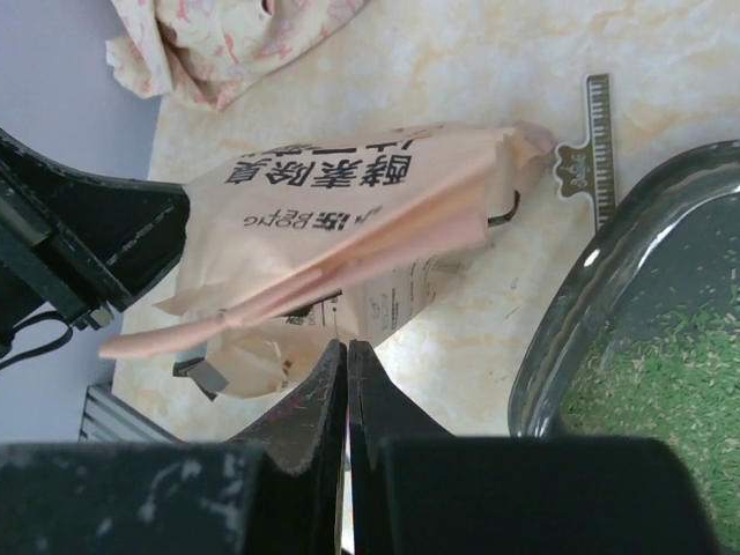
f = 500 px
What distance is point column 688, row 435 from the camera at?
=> The depth is 35.6 centimeters.
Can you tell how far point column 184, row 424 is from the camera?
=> I'd estimate 63.0 centimeters.
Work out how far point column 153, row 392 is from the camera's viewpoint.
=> Depth: 65.9 centimeters.
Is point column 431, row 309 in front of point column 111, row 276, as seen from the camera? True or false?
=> false
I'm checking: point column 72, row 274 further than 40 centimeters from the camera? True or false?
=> false
